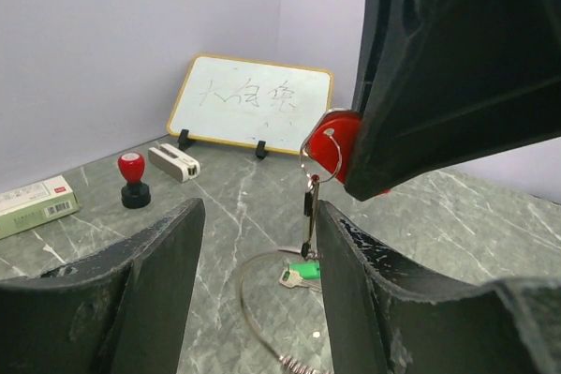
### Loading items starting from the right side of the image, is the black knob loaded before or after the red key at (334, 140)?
after

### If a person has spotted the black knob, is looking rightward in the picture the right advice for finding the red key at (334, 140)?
yes

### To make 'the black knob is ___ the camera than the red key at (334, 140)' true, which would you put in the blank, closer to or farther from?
farther from

